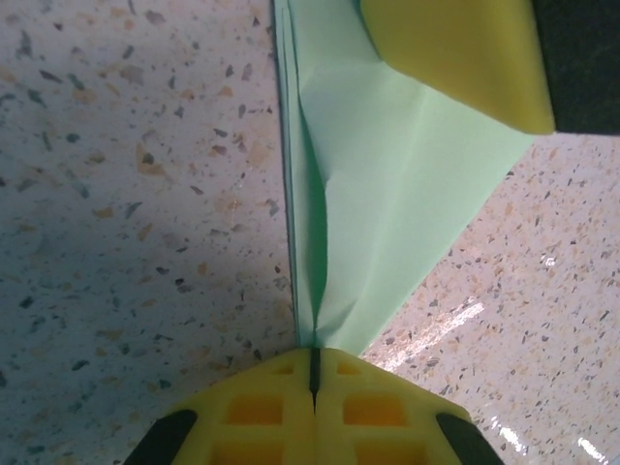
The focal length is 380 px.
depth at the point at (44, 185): 6 cm.
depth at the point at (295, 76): 7 cm.
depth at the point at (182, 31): 6 cm.
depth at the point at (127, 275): 7 cm.
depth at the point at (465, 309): 11 cm.
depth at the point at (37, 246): 6 cm.
